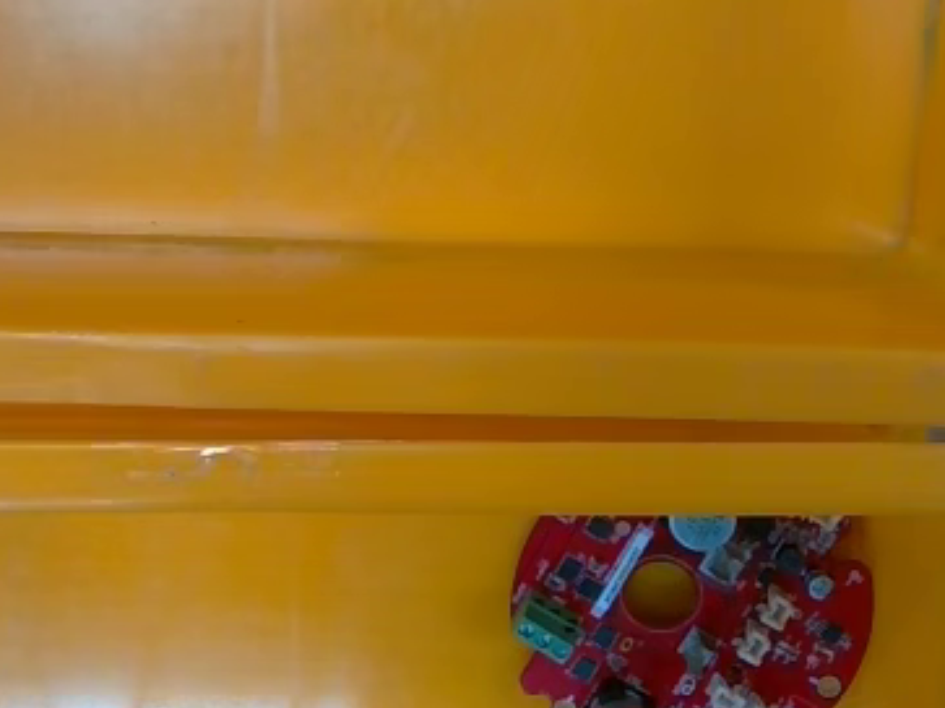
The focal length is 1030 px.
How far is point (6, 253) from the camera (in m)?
0.239
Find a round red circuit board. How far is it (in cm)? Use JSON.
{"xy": [764, 636], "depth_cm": 25.9}
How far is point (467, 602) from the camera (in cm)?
27.4
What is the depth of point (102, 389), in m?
0.191
